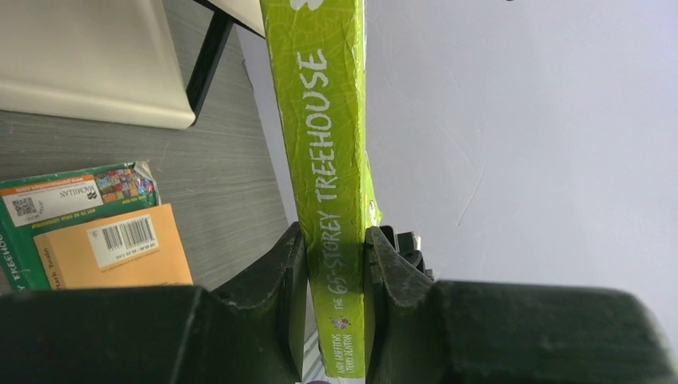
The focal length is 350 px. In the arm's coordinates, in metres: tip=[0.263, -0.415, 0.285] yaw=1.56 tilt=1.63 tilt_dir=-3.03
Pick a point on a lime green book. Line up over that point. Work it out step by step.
Lime green book: at (314, 27)
Going straight down, the gripper lands: left of the image
Gap right in the image ≈ -0.082 m, after correcting for the viewing angle (in raw pixels, the point is right of the landing spot)
Gap up in the image ≈ -0.011 m
Image right, in the arm's axes = (cos(yaw), sin(yaw)) = (cos(1.56), sin(1.56)) = (0.011, 1.000)
Image up, in the arm's axes = (-sin(yaw), cos(yaw)) = (-1.000, 0.011)
Move = gap right * image right + gap up * image up = -0.082 * (0.011, 1.000) + (-0.011) * (-1.000, 0.011) = (0.010, -0.082) m
Goal = tip + move = (0.263, -0.415) + (0.010, -0.082) = (0.273, -0.497) m
Distance to move = sqrt(0.010^2 + (-0.082)^2) = 0.083 m
Lined up before the move (within 0.02 m)? 0.083 >= 0.02, so no
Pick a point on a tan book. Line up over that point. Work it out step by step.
Tan book: at (118, 251)
Going straight down, the gripper lands: left of the image
Gap right in the image ≈ 0.029 m
Gap up in the image ≈ 0.081 m
Image right, in the arm's axes = (cos(yaw), sin(yaw)) = (cos(1.56), sin(1.56)) = (0.011, 1.000)
Image up, in the arm's axes = (-sin(yaw), cos(yaw)) = (-1.000, 0.011)
Move = gap right * image right + gap up * image up = 0.029 * (0.011, 1.000) + 0.081 * (-1.000, 0.011) = (-0.081, 0.030) m
Goal = tip + move = (0.263, -0.415) + (-0.081, 0.030) = (0.182, -0.385) m
Distance to move = sqrt((-0.081)^2 + 0.030^2) = 0.086 m
Lined up before the move (within 0.02 m)? 0.086 >= 0.02, so no
